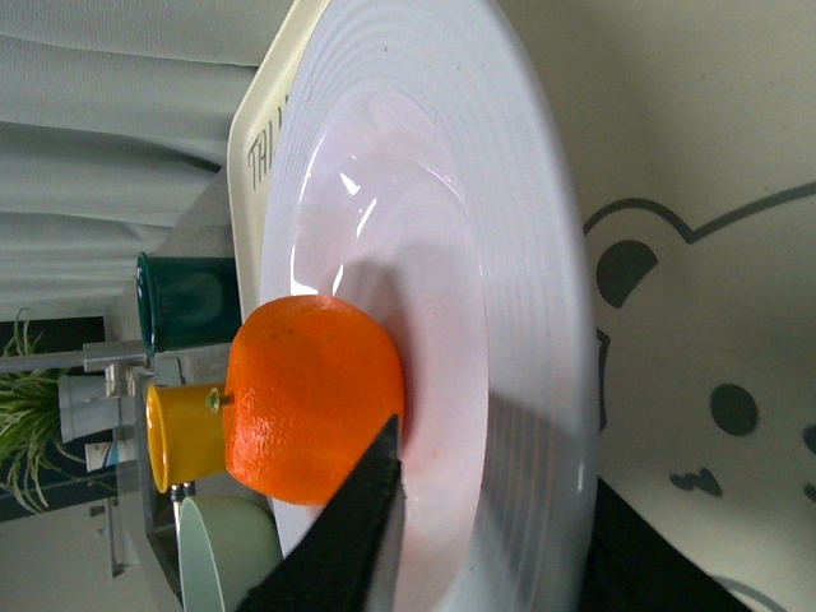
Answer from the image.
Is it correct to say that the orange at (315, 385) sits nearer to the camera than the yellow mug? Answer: yes
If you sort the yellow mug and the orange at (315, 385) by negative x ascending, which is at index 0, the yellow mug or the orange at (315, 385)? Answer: the orange
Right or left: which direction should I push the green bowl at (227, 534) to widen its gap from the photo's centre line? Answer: left
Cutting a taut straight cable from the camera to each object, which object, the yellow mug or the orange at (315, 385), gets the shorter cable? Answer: the orange
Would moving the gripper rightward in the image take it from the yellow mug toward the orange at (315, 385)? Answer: yes
